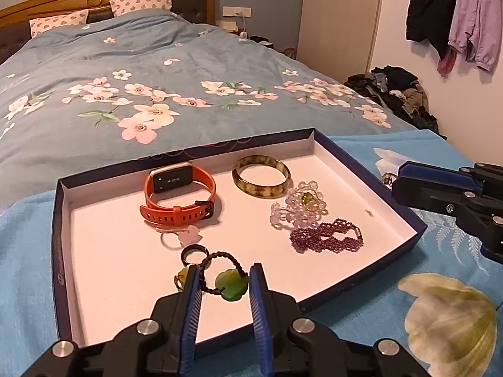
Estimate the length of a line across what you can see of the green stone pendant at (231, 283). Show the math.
Actual size ≈ 1.4 cm
Edges: (224, 299), (237, 271)
Apparent size = √((237 − 224)² + (299 − 271)²) = 31 px
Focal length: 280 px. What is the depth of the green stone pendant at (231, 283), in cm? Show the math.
Distance from the camera = focal length × actual size / apparent size = 280 × 1.4 / 31 = 12.6 cm
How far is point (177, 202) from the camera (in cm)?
26.2
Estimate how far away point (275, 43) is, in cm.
228.8
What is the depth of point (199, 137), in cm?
49.0
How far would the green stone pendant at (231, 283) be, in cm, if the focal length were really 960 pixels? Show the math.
Distance from the camera = focal length × actual size / apparent size = 960 × 1.4 / 31 = 43.4 cm
